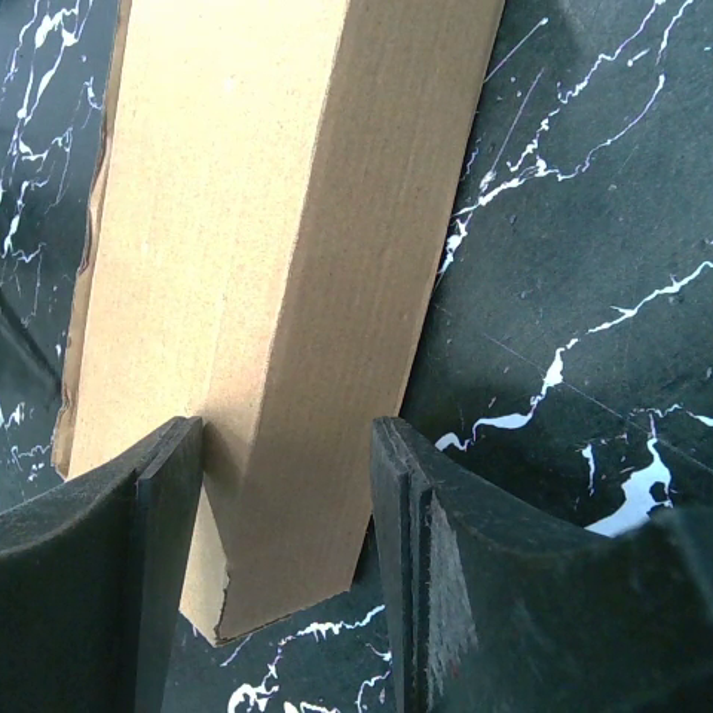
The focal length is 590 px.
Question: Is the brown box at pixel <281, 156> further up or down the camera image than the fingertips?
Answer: up

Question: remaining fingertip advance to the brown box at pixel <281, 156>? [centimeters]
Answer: 3.3 centimeters

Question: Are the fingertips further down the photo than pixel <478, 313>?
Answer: yes

